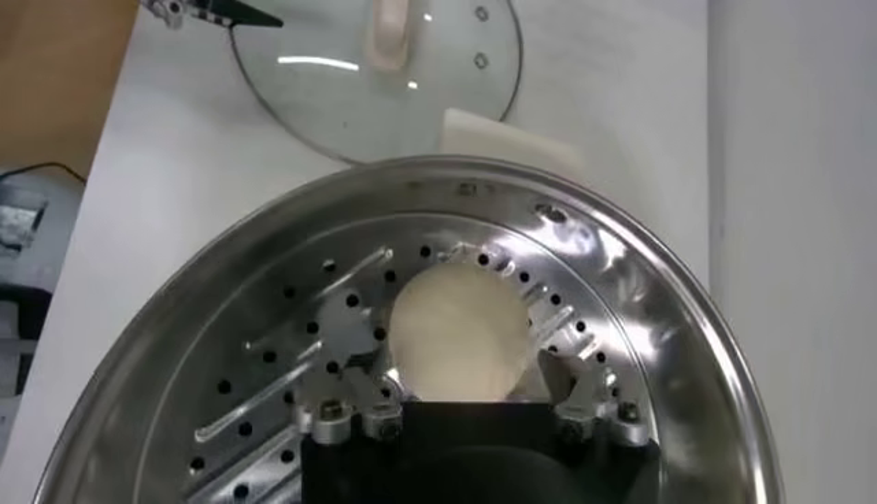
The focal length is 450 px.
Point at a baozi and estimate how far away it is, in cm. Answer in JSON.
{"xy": [459, 329], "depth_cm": 21.8}
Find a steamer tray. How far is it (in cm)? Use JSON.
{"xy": [276, 370], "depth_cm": 22.4}
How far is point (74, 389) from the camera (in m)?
0.324
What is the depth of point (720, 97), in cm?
53.0
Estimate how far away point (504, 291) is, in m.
0.230
